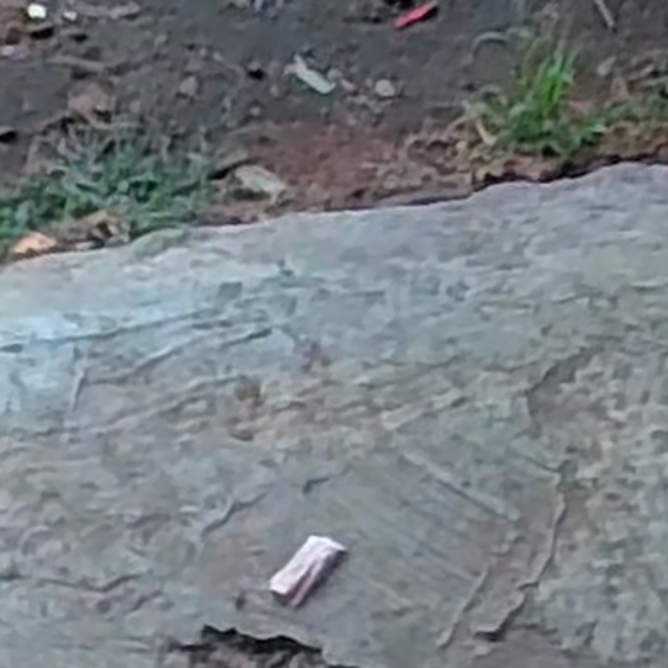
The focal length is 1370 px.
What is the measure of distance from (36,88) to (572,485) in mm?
700

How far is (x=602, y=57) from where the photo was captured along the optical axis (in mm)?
1358

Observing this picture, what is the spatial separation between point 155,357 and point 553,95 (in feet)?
1.67

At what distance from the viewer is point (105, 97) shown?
51.88 inches

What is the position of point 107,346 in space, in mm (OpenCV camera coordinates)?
(-159, 9, 966)

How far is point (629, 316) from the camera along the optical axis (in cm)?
99.3

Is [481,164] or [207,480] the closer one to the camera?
[207,480]

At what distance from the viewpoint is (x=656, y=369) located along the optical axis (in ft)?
3.15

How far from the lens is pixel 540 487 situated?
89.0cm

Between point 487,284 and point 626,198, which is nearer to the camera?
point 487,284

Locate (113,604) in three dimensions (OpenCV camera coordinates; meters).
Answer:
(-0.136, 0.166, 0.832)

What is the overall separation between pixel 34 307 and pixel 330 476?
27.2 centimetres

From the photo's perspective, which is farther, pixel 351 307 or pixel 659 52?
pixel 659 52

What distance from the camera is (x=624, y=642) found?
0.81 metres

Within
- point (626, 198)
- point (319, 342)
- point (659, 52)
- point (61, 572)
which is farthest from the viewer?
point (659, 52)

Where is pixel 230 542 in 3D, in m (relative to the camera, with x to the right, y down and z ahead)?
(-0.065, 0.132, 0.860)

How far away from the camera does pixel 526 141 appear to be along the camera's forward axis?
4.094 ft

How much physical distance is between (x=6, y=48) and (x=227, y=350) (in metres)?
0.55

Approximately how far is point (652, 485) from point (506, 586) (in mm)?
128

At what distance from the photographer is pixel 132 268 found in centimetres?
106.7

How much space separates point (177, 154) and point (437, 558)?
0.56 m

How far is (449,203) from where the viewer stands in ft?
3.77

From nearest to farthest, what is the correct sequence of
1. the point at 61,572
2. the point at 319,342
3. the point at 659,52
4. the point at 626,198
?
the point at 61,572 < the point at 319,342 < the point at 626,198 < the point at 659,52
